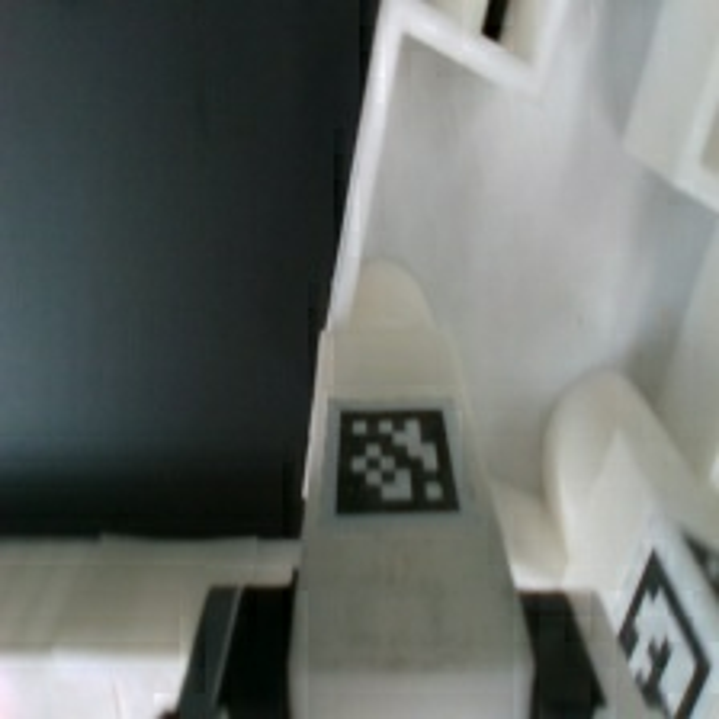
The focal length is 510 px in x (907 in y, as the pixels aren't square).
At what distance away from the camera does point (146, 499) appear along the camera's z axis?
16.3cm

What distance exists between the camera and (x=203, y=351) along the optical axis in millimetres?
152

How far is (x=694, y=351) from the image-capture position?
0.152 meters

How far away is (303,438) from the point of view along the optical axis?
0.519 ft

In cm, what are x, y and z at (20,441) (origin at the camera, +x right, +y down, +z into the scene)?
(-10.7, 1.5, 15.9)

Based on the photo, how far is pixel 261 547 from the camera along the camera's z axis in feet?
0.539

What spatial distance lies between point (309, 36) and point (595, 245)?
0.284ft

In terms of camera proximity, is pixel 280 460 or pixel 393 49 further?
pixel 280 460

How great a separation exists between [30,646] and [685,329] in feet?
0.648

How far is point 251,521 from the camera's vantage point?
165 millimetres

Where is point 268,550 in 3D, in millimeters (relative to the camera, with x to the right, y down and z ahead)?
(-31, 36, 164)

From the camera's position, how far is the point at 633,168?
141mm

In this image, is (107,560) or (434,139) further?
(107,560)

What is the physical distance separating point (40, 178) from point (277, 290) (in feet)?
0.219

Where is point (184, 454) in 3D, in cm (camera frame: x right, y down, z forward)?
(-5.7, 1.8, 16.0)

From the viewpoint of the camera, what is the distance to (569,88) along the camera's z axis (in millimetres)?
136

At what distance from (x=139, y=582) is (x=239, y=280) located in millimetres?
62

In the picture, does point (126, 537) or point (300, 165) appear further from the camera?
point (126, 537)

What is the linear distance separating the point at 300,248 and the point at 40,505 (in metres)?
0.099

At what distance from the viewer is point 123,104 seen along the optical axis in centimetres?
13.6

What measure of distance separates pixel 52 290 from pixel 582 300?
154 millimetres
